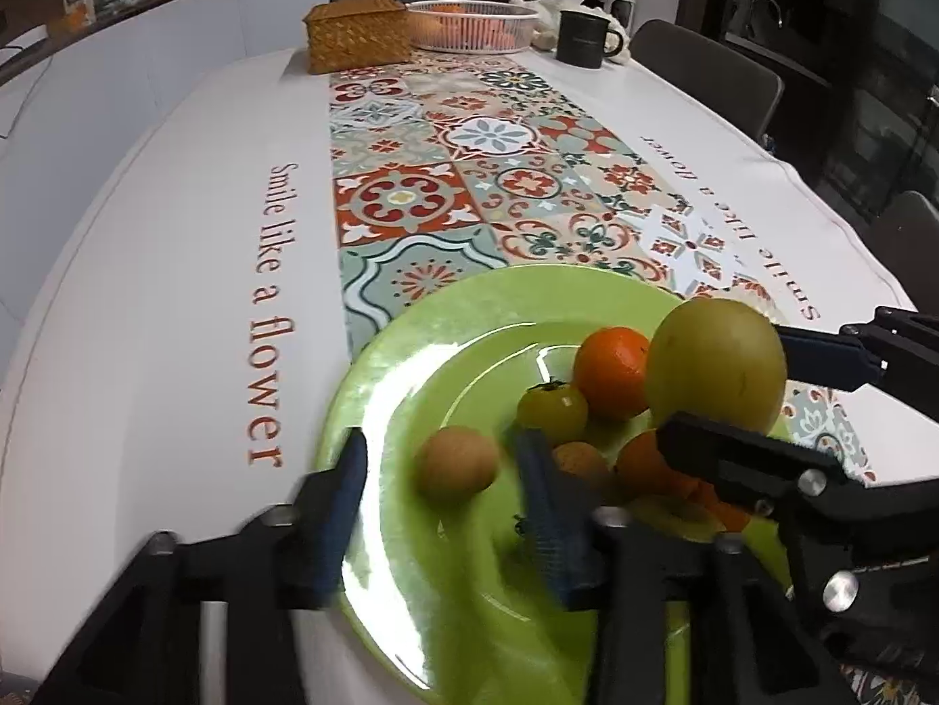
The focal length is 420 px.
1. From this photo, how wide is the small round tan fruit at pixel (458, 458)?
2.9 cm
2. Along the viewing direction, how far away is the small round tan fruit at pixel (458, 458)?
I'd estimate 14.2 cm.
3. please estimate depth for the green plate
12.8 cm.
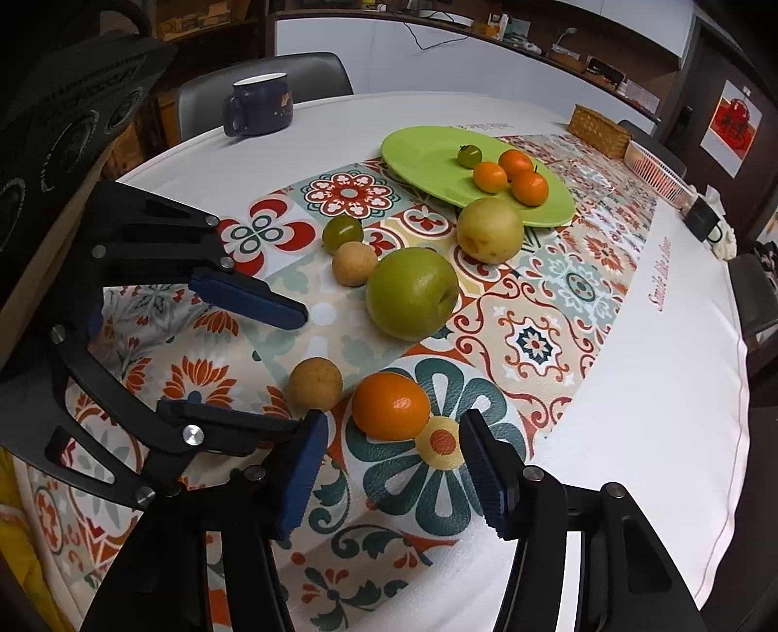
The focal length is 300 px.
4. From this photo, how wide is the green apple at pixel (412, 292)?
4.5 cm
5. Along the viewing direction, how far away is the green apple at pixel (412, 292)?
I'd estimate 13.9 cm.
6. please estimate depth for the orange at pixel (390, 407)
12.4 cm.
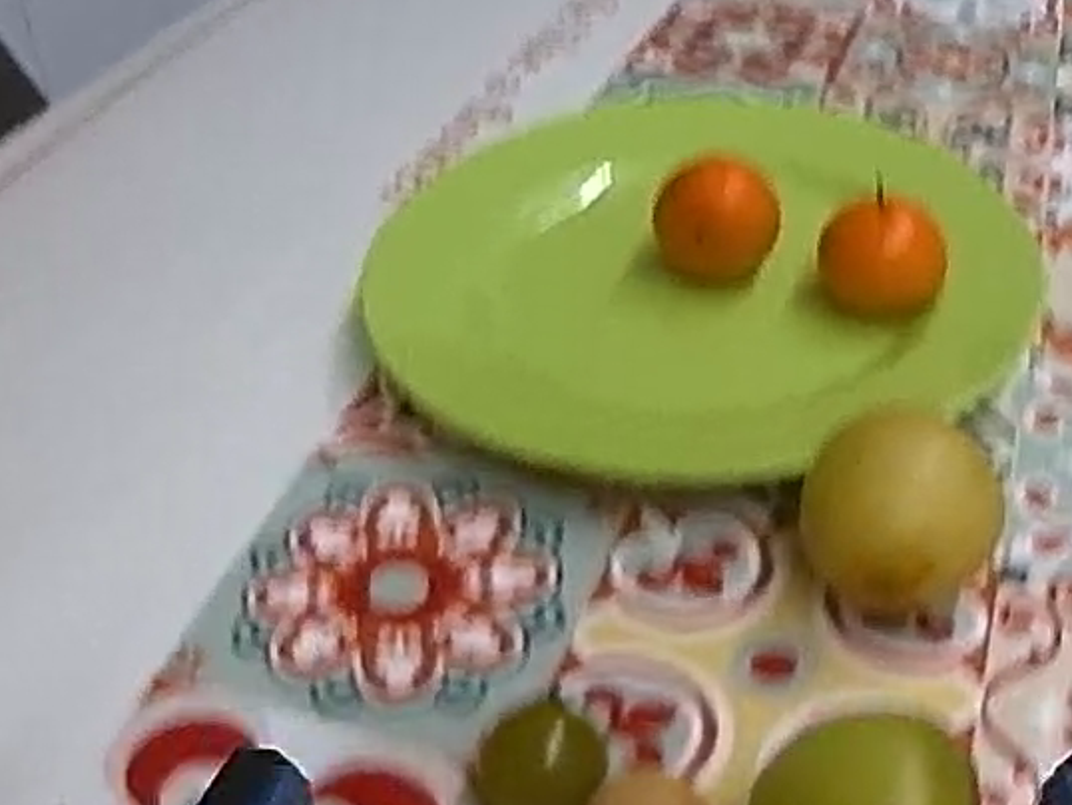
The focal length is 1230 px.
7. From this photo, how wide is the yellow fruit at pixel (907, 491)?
4.8 cm
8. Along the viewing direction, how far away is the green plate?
I'd estimate 40.3 cm.
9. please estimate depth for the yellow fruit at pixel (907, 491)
27.7 cm.
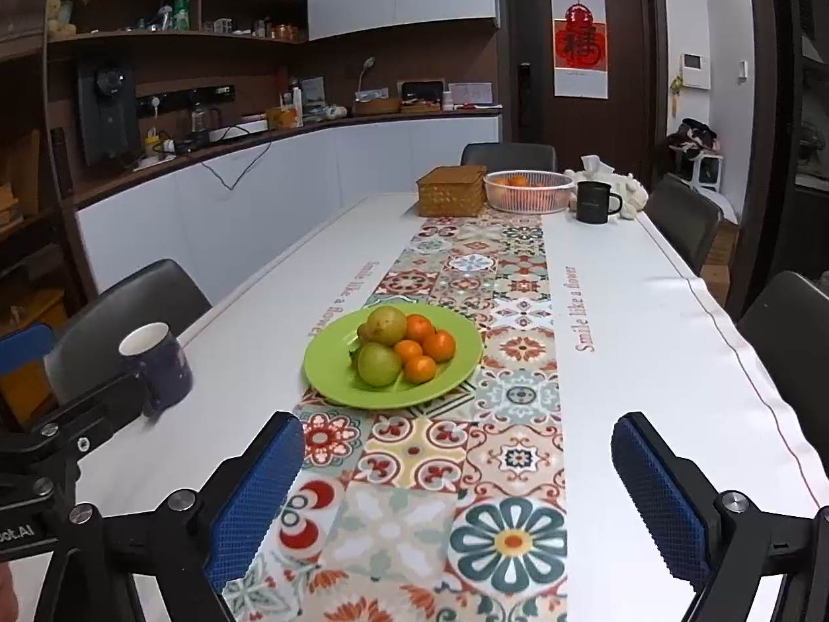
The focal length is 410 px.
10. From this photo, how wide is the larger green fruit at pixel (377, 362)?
5.1 cm
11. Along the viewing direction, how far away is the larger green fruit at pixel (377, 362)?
I'd estimate 43.2 cm.
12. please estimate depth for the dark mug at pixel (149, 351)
37.8 cm.
